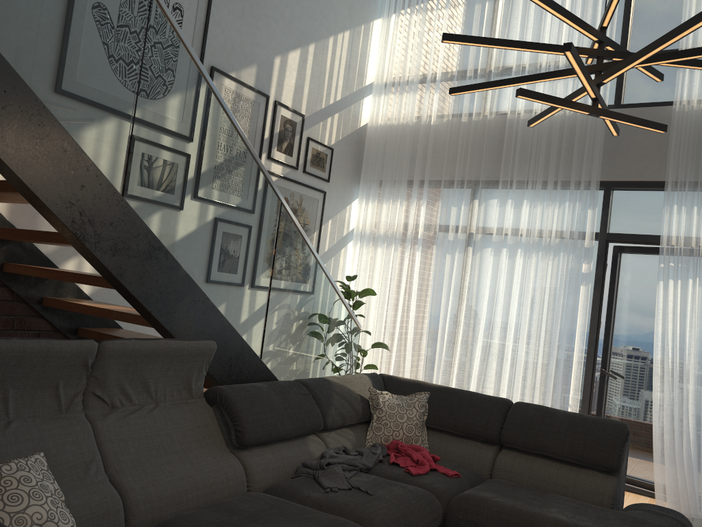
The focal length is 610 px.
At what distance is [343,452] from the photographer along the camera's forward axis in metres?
3.29

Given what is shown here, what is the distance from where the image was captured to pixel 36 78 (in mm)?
2255

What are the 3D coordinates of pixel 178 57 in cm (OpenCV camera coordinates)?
(-79, -94, 280)

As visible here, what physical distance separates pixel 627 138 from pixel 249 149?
339cm

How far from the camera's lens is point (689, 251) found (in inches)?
180

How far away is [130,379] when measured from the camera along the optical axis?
2.52 metres

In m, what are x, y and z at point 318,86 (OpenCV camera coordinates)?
(-0.30, -1.63, 5.60)

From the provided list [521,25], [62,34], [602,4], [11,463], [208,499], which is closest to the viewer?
[11,463]

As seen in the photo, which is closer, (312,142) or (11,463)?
(11,463)

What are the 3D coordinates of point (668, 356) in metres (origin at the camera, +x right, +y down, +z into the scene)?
(2.31, 0.68, 4.43)

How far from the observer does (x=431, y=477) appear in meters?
3.08

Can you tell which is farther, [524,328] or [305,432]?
[524,328]

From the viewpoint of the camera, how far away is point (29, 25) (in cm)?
222

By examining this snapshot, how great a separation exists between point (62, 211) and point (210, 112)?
3.10 ft

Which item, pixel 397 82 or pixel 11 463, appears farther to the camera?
pixel 397 82

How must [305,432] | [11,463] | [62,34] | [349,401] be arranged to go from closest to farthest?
1. [11,463]
2. [62,34]
3. [305,432]
4. [349,401]

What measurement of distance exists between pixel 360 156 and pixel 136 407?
13.9 ft

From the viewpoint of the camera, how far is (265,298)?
3.44 m

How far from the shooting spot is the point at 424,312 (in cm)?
579

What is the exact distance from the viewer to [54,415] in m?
2.25

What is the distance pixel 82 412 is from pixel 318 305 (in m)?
1.76

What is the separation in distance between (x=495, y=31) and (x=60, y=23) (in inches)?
173

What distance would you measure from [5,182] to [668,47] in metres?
5.04
